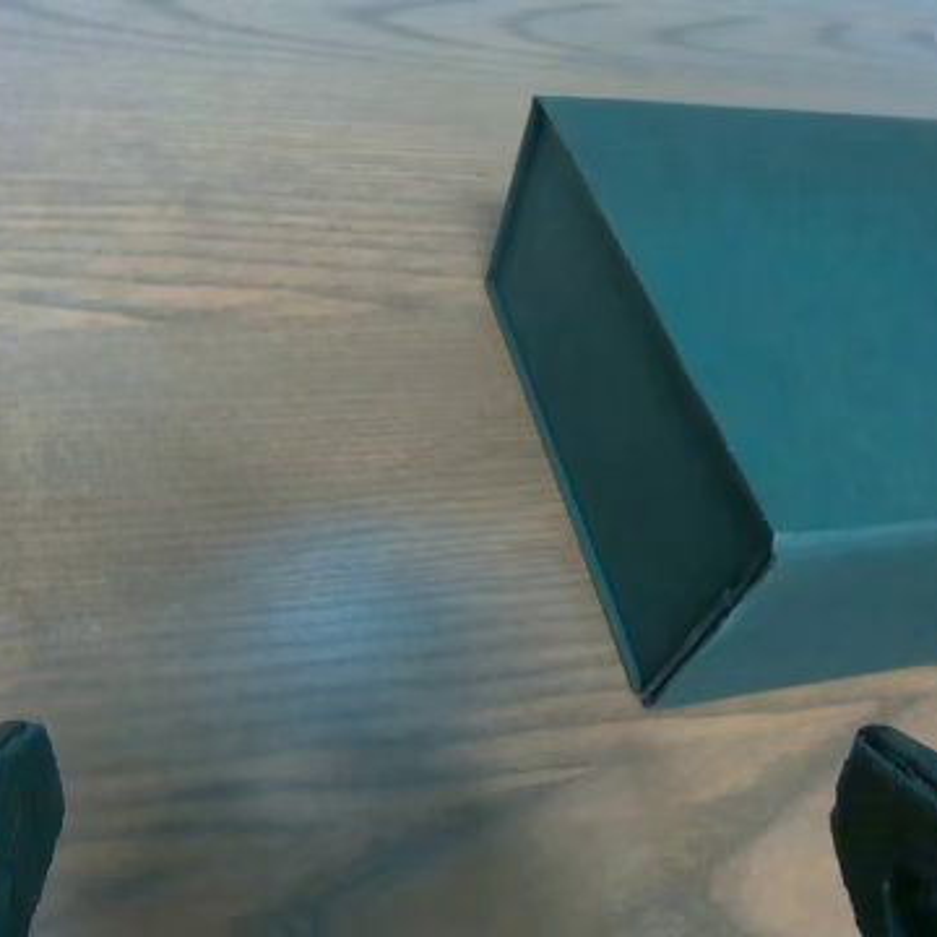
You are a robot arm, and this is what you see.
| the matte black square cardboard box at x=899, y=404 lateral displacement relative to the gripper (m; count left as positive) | -0.116 |
